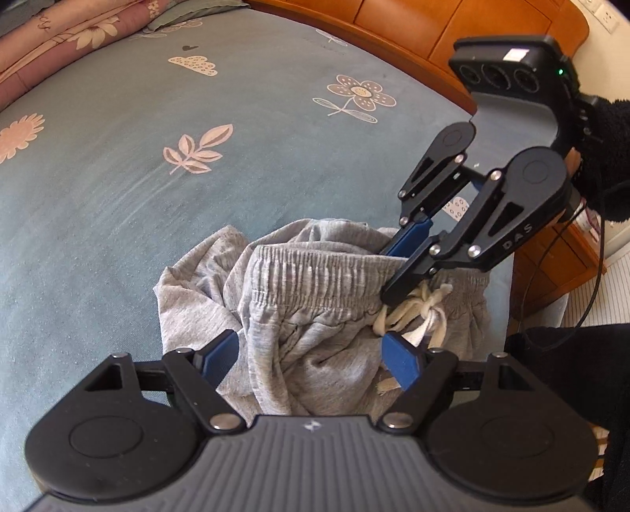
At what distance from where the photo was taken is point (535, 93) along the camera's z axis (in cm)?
11.1

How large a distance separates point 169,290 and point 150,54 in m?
0.599

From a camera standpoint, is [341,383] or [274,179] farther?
[274,179]

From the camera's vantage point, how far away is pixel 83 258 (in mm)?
247

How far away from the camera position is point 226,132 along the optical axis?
1.268 feet

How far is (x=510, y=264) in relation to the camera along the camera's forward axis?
45.5 centimetres

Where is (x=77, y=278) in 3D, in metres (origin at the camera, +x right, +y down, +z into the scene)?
(-0.245, 0.013, 0.235)

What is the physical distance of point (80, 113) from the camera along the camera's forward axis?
1.100 feet

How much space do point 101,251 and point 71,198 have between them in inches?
4.08

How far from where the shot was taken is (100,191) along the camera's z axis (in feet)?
0.945

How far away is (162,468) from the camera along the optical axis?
1.60 inches

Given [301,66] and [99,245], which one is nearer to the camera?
[99,245]

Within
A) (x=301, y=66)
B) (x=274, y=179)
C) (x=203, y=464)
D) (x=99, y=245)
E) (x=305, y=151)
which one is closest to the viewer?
(x=203, y=464)

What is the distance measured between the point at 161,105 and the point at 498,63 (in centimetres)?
46.9

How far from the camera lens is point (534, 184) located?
0.407ft

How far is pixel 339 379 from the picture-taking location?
18.5 centimetres

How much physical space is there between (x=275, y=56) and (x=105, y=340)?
662 millimetres

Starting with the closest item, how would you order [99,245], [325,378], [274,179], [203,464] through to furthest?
[203,464], [325,378], [99,245], [274,179]

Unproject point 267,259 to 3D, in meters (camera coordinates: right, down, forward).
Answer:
(-0.026, -0.004, 0.172)

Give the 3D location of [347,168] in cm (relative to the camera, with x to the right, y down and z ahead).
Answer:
(5.3, -14.5, 41.9)

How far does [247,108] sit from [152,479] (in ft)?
1.635

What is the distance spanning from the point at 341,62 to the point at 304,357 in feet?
2.450

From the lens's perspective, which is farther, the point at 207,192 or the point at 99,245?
the point at 207,192
